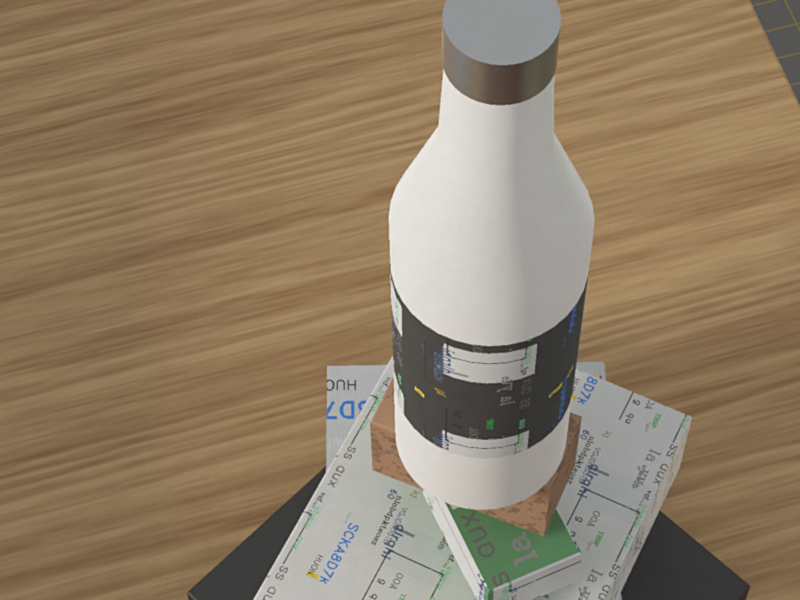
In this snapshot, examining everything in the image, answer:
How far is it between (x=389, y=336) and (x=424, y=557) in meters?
0.195

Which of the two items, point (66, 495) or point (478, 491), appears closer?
point (478, 491)

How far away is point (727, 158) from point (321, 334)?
21.9cm

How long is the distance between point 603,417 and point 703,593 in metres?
0.097

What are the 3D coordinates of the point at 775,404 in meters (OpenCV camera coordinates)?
(0.170, 0.047, 0.912)

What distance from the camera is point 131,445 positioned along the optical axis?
0.905 metres

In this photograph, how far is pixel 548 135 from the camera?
21.30 inches

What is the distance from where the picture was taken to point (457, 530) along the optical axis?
2.402ft

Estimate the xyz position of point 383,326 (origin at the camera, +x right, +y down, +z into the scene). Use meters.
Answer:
(-0.008, 0.012, 0.935)

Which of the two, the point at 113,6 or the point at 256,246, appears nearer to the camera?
the point at 256,246

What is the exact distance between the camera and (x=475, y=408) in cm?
62.8

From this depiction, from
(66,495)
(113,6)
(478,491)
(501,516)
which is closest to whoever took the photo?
(478,491)

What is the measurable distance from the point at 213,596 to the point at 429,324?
274 millimetres

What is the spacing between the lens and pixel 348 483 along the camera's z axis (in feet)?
2.529

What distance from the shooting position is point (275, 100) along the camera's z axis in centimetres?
100.2

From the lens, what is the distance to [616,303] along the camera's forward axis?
940 millimetres

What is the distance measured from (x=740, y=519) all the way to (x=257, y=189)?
0.280m

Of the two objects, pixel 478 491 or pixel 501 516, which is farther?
pixel 501 516

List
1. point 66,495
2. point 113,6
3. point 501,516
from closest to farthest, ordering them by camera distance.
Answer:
point 501,516 < point 66,495 < point 113,6

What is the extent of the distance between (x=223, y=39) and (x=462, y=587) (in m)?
0.380

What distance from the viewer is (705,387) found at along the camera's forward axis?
91.7cm

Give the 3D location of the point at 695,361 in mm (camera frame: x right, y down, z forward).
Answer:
(136, 28, 924)

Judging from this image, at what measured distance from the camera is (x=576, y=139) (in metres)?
0.988
